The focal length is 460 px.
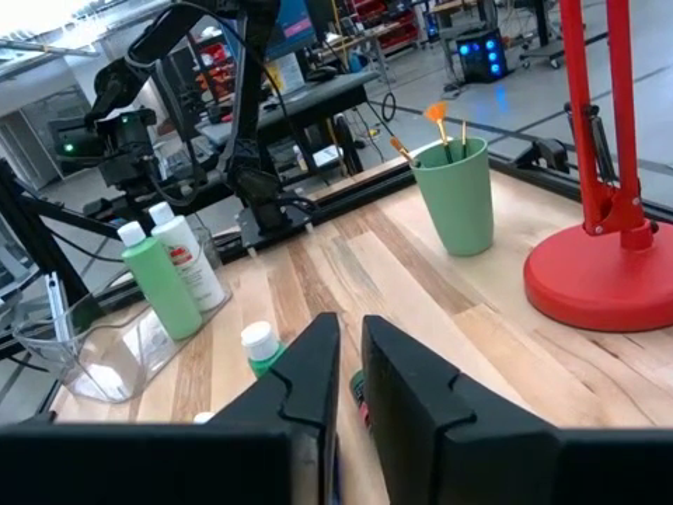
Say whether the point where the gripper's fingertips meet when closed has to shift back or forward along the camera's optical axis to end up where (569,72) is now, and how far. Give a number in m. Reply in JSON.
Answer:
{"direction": "forward", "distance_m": 0.243}

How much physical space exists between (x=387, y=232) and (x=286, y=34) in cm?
65.3

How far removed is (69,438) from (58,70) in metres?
5.525

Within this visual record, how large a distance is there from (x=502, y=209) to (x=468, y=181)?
154 mm

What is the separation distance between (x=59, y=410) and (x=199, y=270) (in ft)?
0.822

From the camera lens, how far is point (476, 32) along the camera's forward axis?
4559 mm

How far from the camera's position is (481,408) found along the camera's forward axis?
63 mm

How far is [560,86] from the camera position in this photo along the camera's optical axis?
381.3cm

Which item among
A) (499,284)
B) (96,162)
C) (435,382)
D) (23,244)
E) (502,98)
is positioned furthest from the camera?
(502,98)

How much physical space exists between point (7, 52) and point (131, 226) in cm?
500.9

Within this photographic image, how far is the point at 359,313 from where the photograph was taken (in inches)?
20.77

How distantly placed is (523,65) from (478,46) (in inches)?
24.57

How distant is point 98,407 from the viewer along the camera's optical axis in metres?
0.531

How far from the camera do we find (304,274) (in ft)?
2.156

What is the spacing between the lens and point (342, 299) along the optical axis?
0.567 metres

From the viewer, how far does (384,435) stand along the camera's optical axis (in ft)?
0.281

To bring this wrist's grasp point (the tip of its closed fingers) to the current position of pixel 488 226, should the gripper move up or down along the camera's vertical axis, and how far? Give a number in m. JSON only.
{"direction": "up", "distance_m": 0.050}

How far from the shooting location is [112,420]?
503 mm

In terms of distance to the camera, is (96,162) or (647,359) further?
(96,162)

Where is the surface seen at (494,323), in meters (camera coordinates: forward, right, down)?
(0.442, 0.150, 0.068)

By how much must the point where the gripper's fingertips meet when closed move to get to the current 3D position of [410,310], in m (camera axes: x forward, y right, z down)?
(0.393, 0.075, 0.044)

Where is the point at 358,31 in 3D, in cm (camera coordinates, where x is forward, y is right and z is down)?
(506.8, 23.4, -244.9)

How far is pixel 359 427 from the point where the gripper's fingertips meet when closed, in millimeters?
303

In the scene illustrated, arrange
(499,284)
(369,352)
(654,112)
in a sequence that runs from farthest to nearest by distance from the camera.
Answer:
(654,112) > (499,284) > (369,352)

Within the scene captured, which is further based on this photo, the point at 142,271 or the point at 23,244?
the point at 23,244

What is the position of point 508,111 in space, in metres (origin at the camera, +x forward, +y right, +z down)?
(3.695, 1.360, -1.120)

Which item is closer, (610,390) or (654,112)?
(610,390)
